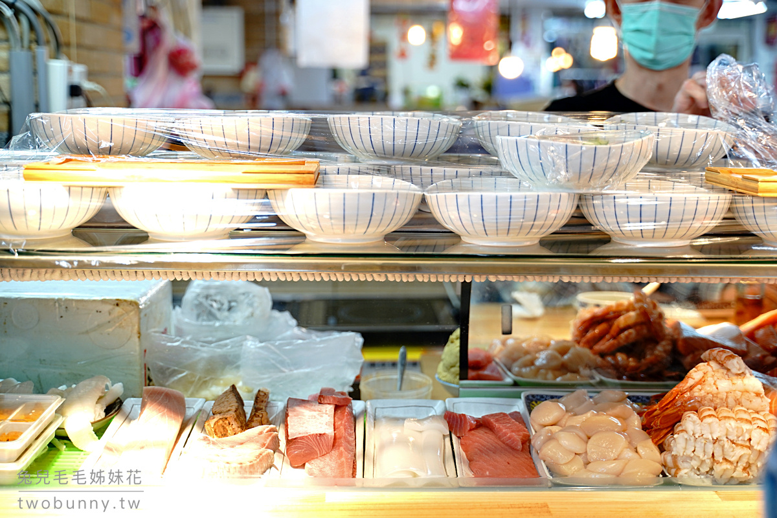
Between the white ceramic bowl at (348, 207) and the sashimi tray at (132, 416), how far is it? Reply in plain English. Between the sashimi tray at (132, 416) and the white ceramic bowl at (348, 207), the distance is 0.454 meters.
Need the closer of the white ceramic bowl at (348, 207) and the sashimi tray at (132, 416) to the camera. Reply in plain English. In the depth comparison of the white ceramic bowl at (348, 207) and the sashimi tray at (132, 416), the closer one is the white ceramic bowl.
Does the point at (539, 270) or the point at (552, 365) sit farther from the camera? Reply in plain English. Of the pair the point at (539, 270) and the point at (552, 365), the one farther out is the point at (552, 365).
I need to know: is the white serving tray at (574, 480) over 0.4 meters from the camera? Yes
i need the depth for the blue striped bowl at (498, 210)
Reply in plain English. From the look of it, the blue striped bowl at (498, 210) is 0.929 meters from the camera.
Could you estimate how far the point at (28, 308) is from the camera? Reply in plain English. The point at (28, 308) has a depth from the camera of 1.215 meters.
